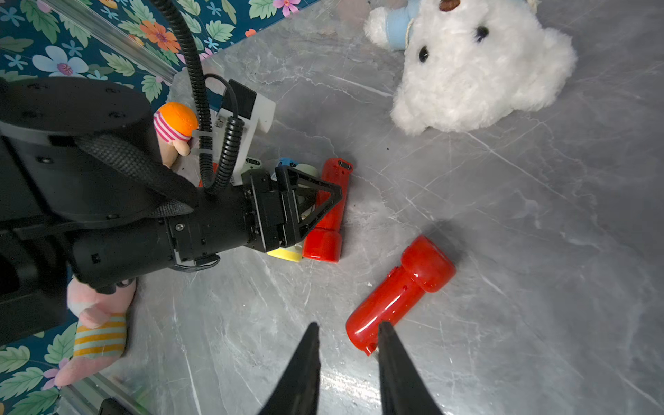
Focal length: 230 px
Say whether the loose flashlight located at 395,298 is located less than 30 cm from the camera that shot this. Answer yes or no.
Yes

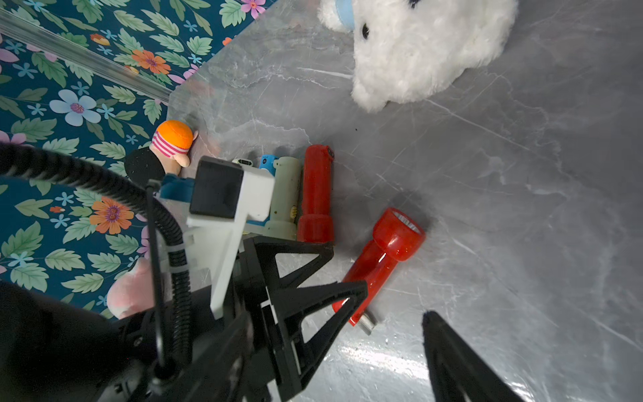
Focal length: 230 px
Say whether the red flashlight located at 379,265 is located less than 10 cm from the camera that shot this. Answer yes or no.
No

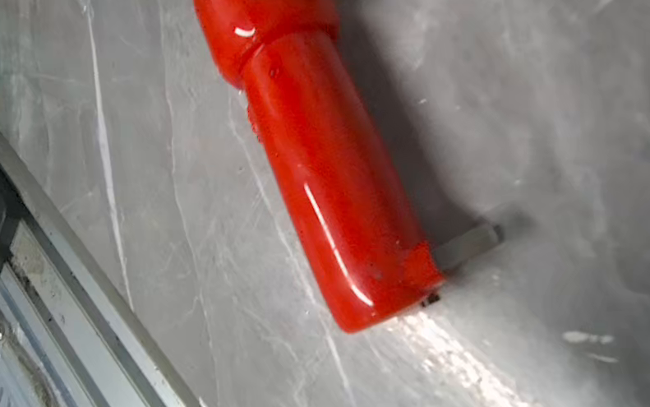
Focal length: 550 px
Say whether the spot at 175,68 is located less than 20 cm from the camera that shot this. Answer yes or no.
No

